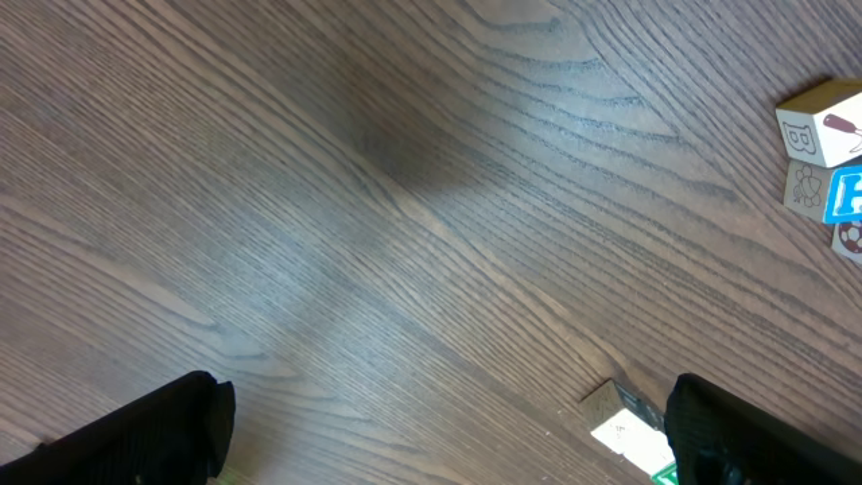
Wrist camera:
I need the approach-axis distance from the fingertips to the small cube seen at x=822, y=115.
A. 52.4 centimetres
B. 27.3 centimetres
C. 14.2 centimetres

C. 14.2 centimetres

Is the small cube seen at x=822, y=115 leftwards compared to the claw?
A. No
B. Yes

A. No

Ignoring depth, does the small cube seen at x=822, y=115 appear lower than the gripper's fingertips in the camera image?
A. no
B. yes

A. no

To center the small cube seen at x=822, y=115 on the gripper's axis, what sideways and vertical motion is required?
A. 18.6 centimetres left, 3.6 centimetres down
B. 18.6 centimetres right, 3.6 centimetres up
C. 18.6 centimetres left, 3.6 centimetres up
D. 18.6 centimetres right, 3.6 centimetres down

B. 18.6 centimetres right, 3.6 centimetres up

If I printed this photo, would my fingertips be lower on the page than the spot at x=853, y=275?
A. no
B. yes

B. yes

